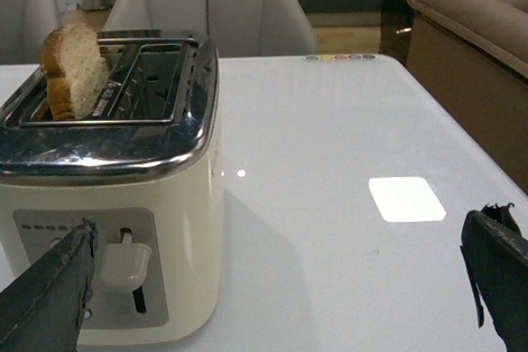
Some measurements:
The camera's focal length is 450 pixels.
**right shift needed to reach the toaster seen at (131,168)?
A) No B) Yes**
A) No

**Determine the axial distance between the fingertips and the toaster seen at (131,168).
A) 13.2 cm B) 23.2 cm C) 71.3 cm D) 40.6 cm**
A) 13.2 cm

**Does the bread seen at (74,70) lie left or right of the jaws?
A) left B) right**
A) left

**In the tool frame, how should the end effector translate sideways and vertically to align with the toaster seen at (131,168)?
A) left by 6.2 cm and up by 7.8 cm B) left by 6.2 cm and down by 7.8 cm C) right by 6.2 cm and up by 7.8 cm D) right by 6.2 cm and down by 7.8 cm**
B) left by 6.2 cm and down by 7.8 cm

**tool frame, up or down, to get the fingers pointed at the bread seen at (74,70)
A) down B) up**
A) down

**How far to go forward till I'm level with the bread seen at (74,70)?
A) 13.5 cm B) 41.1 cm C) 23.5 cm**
C) 23.5 cm

